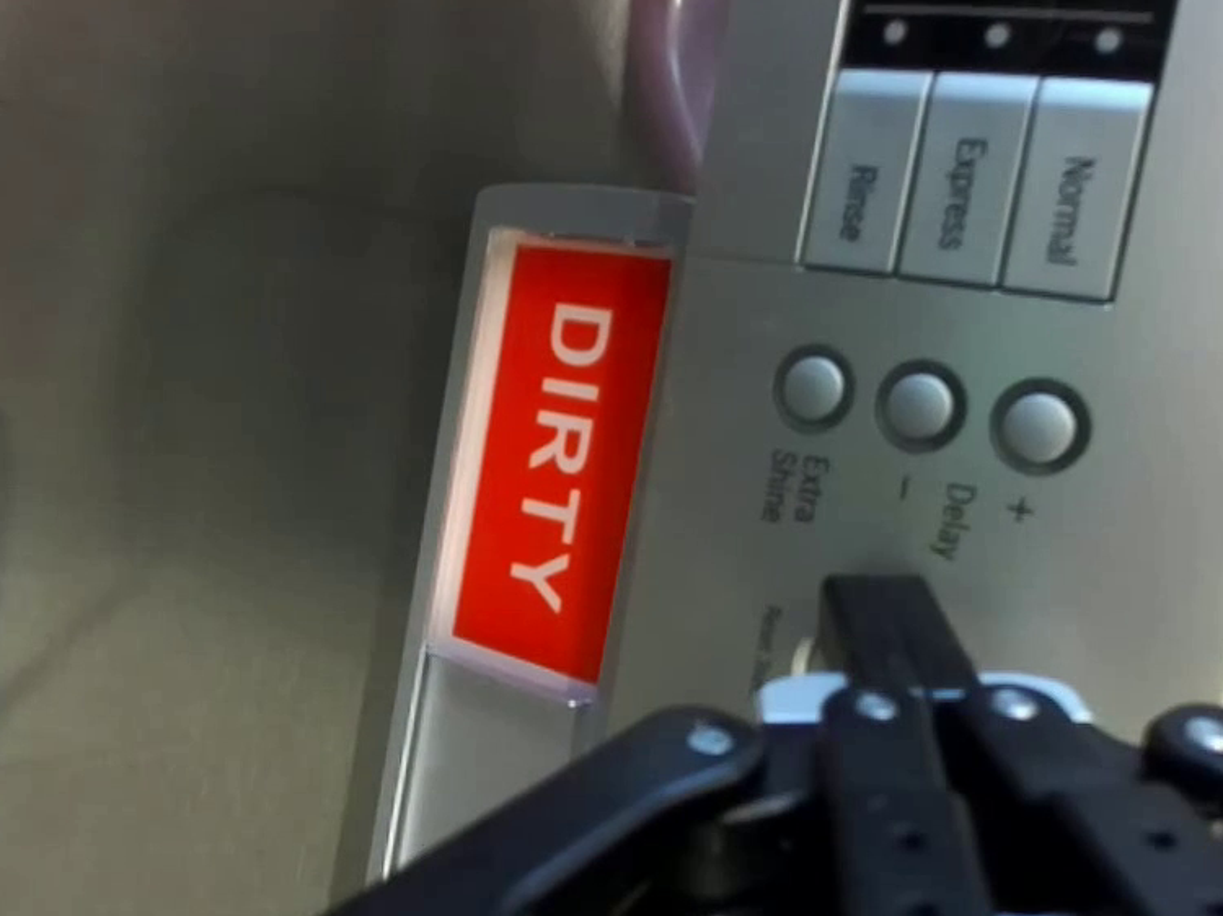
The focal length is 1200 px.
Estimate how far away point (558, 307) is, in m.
0.223
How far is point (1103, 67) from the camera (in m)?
0.165
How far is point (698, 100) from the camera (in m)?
0.224
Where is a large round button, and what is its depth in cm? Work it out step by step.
Position in the image: (923, 398)
Edge pixels: (920, 365), (920, 450)
Apparent size = 450 - 365 = 85 px
True size ≈ 1.2 cm
Depth = focal length · true size / apparent size = 1200 · 1.2 / 85 = 16.9 cm
